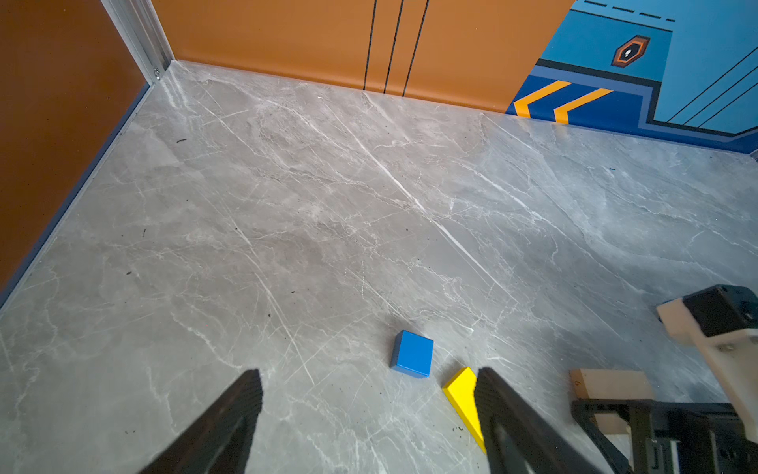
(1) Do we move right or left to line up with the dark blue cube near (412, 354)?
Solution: right
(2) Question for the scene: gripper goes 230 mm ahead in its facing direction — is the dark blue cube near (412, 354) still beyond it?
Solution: no
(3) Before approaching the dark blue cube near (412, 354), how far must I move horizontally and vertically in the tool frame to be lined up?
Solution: right: 40 mm, down: 109 mm
